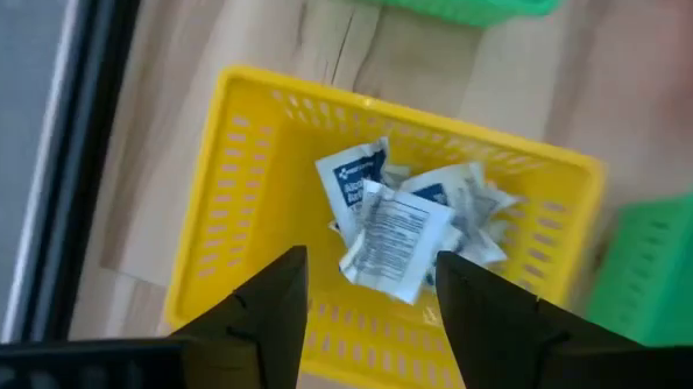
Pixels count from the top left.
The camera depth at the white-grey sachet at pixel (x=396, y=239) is 6.7 in.
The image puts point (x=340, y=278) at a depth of 8.3 in.
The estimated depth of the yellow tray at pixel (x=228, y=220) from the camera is 7.1 in.
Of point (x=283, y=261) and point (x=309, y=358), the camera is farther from point (x=309, y=358).
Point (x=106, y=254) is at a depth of 8.7 in.
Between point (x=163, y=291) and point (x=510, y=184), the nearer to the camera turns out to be point (x=510, y=184).
